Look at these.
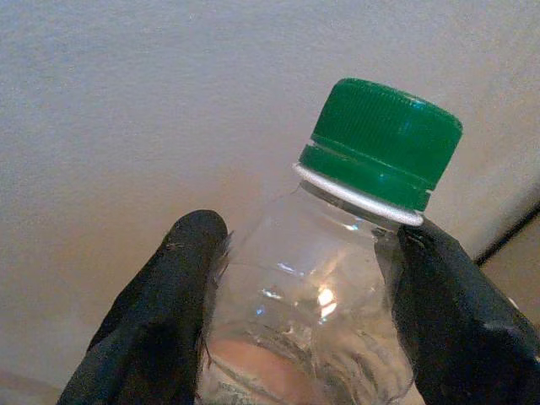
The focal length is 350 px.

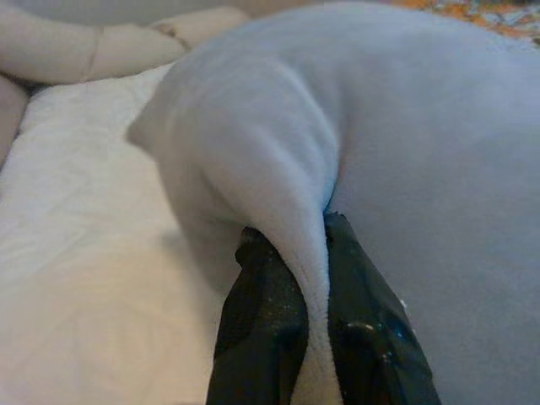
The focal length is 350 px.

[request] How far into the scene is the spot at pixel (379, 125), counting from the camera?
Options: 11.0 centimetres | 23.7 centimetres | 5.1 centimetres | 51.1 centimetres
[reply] 11.0 centimetres
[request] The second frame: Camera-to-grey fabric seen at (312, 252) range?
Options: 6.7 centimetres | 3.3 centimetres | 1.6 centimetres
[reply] 6.7 centimetres
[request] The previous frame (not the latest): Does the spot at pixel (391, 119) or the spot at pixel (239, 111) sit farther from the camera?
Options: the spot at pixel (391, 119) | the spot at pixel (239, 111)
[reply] the spot at pixel (239, 111)
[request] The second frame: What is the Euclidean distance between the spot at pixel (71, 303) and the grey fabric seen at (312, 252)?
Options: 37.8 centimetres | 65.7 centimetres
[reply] 37.8 centimetres
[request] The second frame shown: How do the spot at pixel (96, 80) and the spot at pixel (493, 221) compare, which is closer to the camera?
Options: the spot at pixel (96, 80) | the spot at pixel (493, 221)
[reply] the spot at pixel (493, 221)
